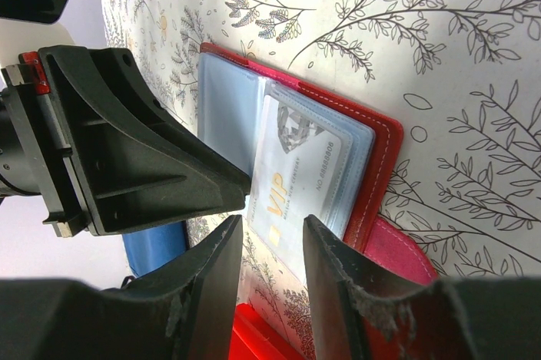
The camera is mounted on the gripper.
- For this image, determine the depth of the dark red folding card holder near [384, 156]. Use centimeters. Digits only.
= 12.9
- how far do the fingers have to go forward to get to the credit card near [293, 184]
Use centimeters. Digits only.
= 2.3
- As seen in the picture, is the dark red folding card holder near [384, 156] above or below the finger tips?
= above
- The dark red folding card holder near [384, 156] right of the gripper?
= yes
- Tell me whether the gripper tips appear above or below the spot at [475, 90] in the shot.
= below
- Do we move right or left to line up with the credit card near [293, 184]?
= right
